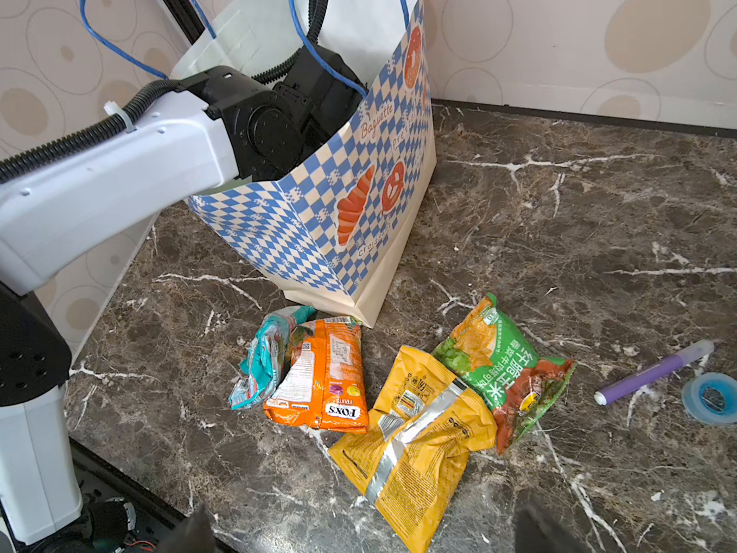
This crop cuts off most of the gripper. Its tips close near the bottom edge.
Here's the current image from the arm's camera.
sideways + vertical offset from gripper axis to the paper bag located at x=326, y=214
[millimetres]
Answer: left by 39; up by 20
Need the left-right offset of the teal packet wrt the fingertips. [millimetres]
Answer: left by 116
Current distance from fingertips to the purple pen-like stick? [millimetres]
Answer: 447
